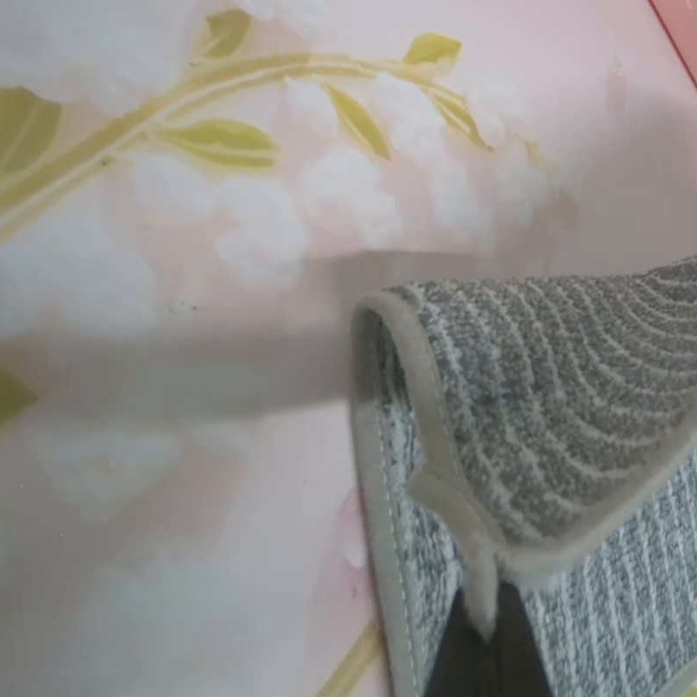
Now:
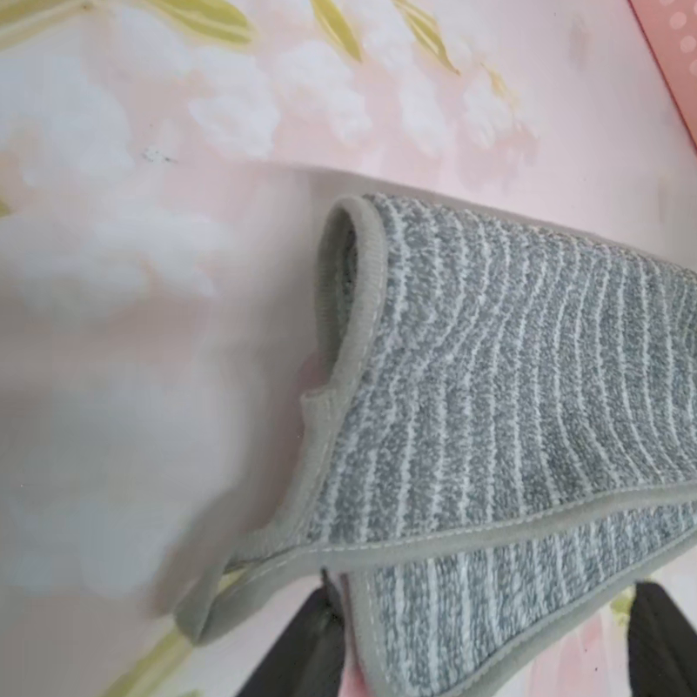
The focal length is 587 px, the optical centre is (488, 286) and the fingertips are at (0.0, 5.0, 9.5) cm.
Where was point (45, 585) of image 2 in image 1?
out of view
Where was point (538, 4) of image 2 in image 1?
[571, 57]
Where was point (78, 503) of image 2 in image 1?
[121, 695]
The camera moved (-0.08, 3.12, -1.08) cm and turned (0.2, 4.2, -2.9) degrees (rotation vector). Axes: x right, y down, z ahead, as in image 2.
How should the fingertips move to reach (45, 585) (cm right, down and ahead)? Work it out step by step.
In image 1: out of view, so can't triangulate
Depth by eye ~ 11.5 cm
Right of the camera ~ -8.7 cm
Down from the camera ~ 5.5 cm
From the fingertips = (right, down, depth) - fingertips = (-8.7, 5.5, 11.5) - (0.0, 5.0, 9.5) = (-8.7, 0.5, 2.0) cm
Is that point where the fingertips would close? no
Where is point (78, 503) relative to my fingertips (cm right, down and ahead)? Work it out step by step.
In image 1: (121, 695)
Lens distortion: small
With the camera's turn undone = (121, 695) rotated by (-0.2, -4.2, 2.9) degrees = (35, 698)
Parallax in y = 698 - 503 = 195 px
Pixels from centre = 698 - 286 = 412 px
Depth = (focal length * move down - pixels from centre * move ahead) / parallax = (587 * 3.12 - 412 * (-1.08)) / 195 = (1831.44 - (-444.96)) / 195 = 2276.4 / 195 = 11.7 cm
Right of the camera ~ -8.2 cm
Down from the camera ~ 4.1 cm
From the fingertips = (right, down, depth) - fingertips = (-8.2, 4.1, 11.7) - (0.0, 5.0, 9.5) = (-8.2, -0.9, 2.2) cm
Is that point where the fingertips would close? no
